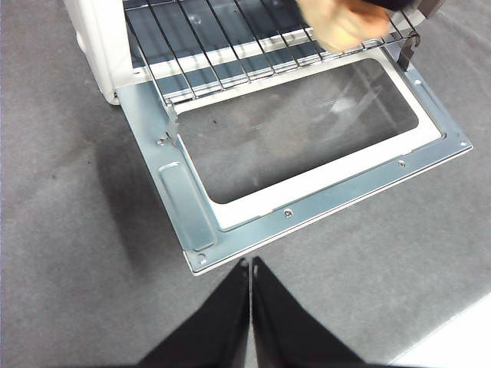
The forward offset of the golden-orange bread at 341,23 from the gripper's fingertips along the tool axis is 14.9 centimeters.
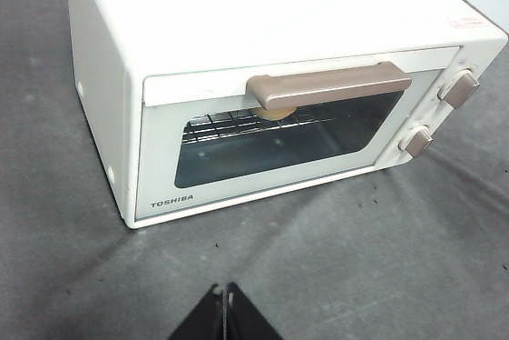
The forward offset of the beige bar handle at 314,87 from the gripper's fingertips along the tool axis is 18.9 centimeters.
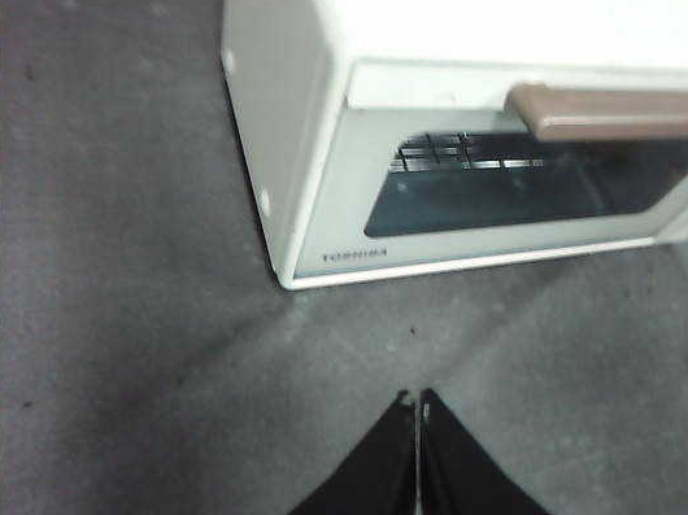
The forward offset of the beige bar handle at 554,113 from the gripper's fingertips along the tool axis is 14.5 centimeters.
